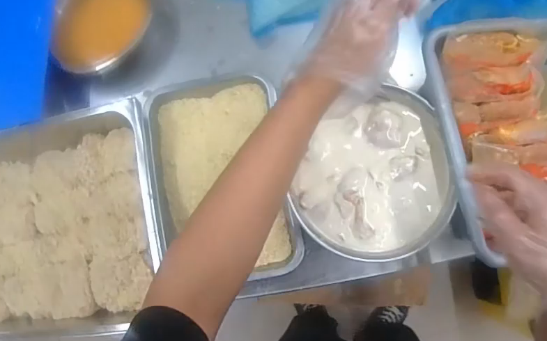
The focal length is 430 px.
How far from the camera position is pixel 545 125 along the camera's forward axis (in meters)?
0.55

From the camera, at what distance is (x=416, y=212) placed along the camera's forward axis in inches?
21.79

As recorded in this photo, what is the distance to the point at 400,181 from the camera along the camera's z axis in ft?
1.83

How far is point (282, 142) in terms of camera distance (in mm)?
373

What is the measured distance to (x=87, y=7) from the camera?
0.63 m

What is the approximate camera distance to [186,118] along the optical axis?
0.67 meters

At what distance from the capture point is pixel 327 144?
56.3cm

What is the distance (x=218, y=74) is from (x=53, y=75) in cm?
31.3

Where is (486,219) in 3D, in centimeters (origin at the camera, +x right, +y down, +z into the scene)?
(19.8, 4.7, 36.7)

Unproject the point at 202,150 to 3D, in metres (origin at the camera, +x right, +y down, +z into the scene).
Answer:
(-0.110, -0.031, 0.654)

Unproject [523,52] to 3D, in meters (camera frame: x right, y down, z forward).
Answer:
(0.356, -0.173, 0.530)

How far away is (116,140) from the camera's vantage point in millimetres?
645

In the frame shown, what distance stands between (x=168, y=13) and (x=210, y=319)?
546 millimetres

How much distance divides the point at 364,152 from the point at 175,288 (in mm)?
319

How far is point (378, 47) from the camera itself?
350 mm
